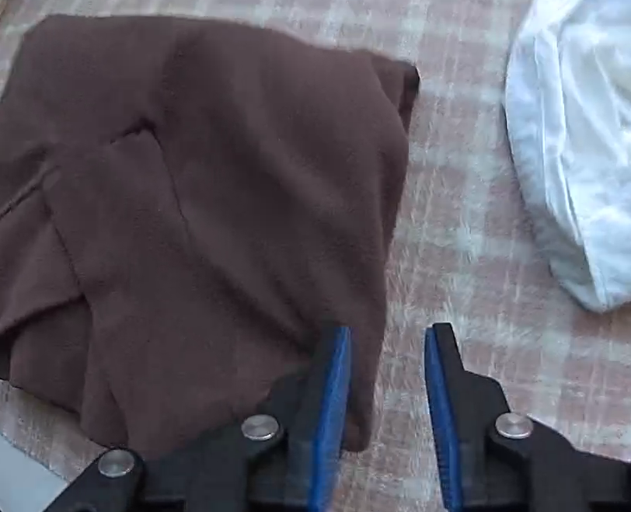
[request] Depth check: is the spot at pixel x=525, y=345 in front of the spot at pixel x=572, y=471 from the camera's point of view? Reply YES or NO.
[reply] NO
[request] How far into the scene is the spot at pixel x=308, y=489, counting from the camera? In millimetres, please. Leave out the unit.
[reply] 71
[request] what is distance between the spot at pixel x=308, y=489 and the spot at pixel x=402, y=238
In millimetres, please. Leave out the unit.
[reply] 146
[request] Does the camera see the spot at pixel x=449, y=184 from a shorter distance than the spot at pixel x=608, y=152? Reply YES or NO.
[reply] NO
[request] The spot at pixel x=402, y=238 — depth? In millimetres, please. Leave out the unit.
[reply] 204
[request] What's the as-the-crow-flies distance from the spot at pixel x=449, y=184 to the spot at pixel x=434, y=314? In millimetres, please. Leave out the unit.
[reply] 58
[request] Between the spot at pixel x=525, y=345 and the spot at pixel x=608, y=152, what's the distance? In millimetres, please. Leave out the unit.
[reply] 88
[request] is the spot at pixel x=434, y=314 closer than 80 millimetres to the camera
Reply YES or NO.
[reply] NO
